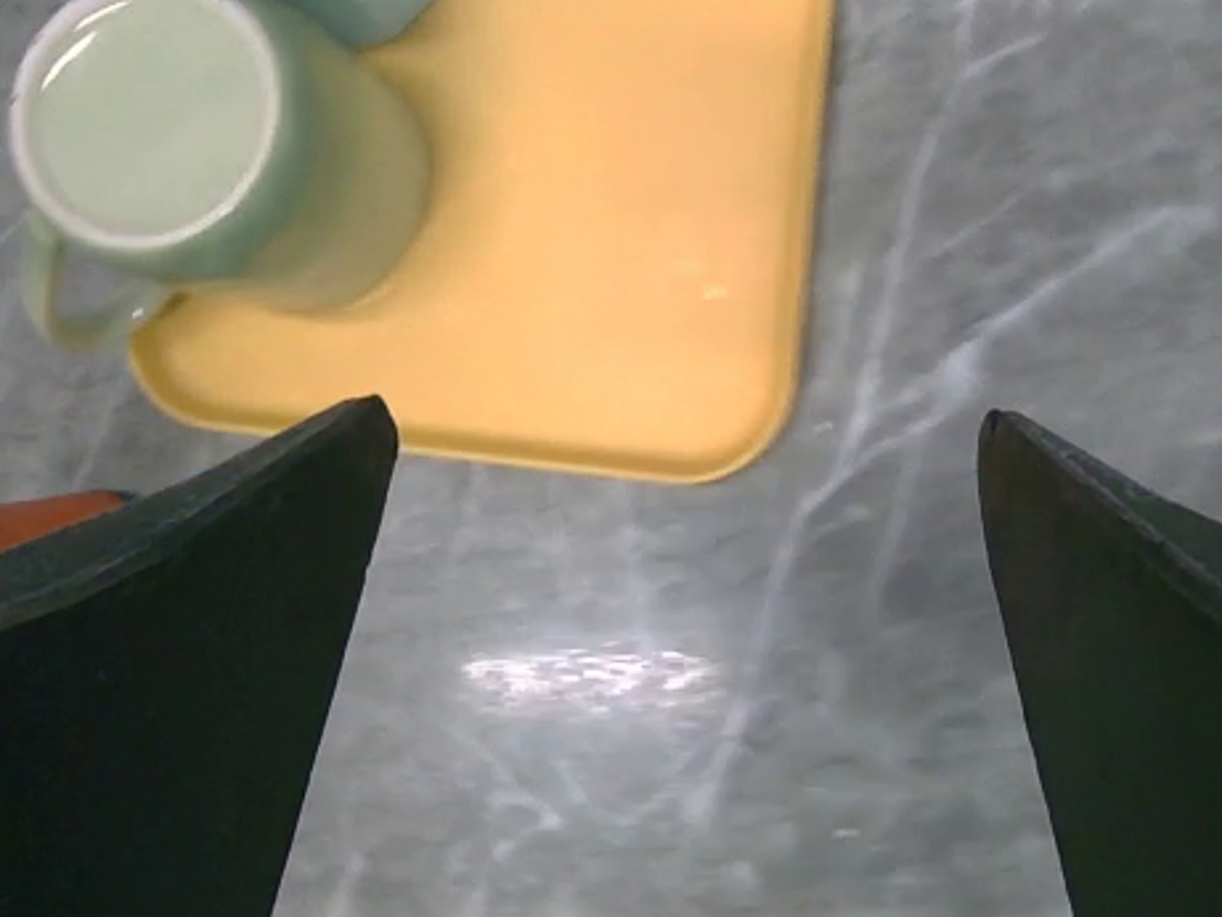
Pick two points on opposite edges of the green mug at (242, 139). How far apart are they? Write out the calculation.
Real span ~ 10.8 cm
Opposite edges: (13, 168), (413, 119)
Span in the image = sqrt((413 - 13)**2 + (168 - 119)**2) = 403 px
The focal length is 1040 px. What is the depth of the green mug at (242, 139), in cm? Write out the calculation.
Distance from the camera = focal length * real span / span in the image = 1040 * 10.8 / 403 = 27.9 cm
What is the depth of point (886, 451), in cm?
32.7
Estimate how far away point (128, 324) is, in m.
0.332
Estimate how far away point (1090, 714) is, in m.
0.103
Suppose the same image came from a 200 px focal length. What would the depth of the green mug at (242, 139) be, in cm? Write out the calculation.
Distance from the camera = focal length * real span / span in the image = 200 * 10.8 / 403 = 5.4 cm
